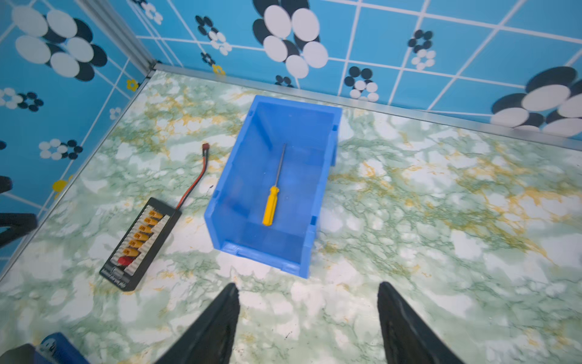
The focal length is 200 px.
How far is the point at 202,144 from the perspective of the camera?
0.462m

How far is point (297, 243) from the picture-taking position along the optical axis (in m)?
0.359

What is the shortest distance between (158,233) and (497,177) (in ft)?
2.084

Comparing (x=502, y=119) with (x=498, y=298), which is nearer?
(x=498, y=298)

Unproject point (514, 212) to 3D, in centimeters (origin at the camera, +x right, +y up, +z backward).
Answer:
(38.0, -5.3, -35.1)

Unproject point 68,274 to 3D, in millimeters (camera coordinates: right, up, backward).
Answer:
(-425, -165, -381)

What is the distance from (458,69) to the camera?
37.1 centimetres

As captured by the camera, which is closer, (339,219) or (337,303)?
(337,303)

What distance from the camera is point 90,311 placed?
1.158 ft

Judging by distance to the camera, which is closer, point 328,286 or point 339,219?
point 328,286

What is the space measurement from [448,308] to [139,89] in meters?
0.827

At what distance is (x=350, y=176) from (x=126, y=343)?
1.523 feet

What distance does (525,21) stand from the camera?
29.3 cm

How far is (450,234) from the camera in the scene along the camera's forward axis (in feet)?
1.138

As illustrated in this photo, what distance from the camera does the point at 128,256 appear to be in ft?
1.198

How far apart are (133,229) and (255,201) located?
0.768 feet

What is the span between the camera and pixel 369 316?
31.3 centimetres

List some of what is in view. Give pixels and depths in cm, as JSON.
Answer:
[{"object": "screwdriver", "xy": [273, 198], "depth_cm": 37.9}, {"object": "blue bin", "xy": [225, 194], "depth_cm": 30.2}, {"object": "black charging board", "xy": [140, 242], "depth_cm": 37.5}]
